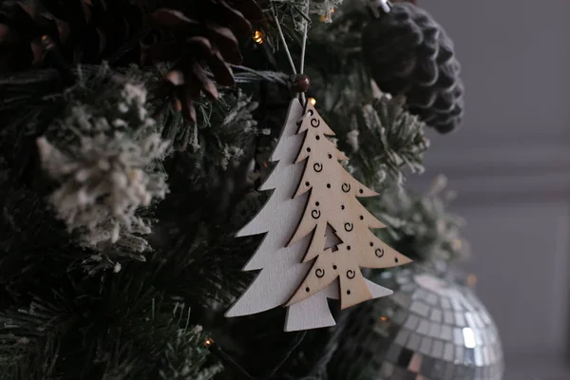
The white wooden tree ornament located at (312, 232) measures 2.9 inches across.
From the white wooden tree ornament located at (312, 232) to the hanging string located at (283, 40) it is 3.2 inches.
